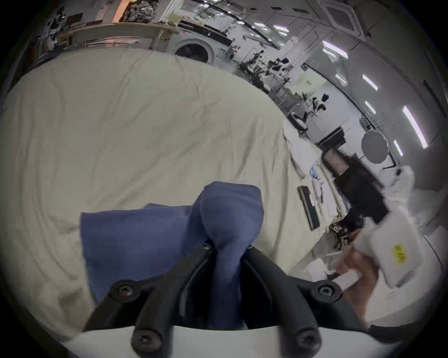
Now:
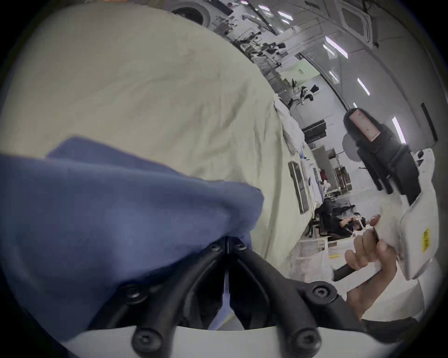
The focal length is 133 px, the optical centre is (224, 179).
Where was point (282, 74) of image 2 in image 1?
[292, 89]
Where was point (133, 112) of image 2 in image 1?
[178, 180]
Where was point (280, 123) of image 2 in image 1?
[288, 152]
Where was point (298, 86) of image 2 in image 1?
[309, 98]
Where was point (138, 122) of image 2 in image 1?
[183, 186]
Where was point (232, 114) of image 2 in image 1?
[242, 162]
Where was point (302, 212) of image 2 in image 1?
[312, 229]
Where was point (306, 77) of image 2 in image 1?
[315, 87]
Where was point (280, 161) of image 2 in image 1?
[287, 190]
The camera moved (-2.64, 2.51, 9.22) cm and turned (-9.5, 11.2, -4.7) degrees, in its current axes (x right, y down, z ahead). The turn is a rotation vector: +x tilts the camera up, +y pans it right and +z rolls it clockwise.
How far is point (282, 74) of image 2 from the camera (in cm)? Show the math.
Match in image 1: (292, 89)
Lens distortion: too large to triangulate
Depth by eye ≈ 371.8 cm
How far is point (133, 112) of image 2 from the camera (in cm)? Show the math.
Match in image 1: (178, 180)
Lens distortion: too large to triangulate
Depth by eye ≈ 9.9 cm
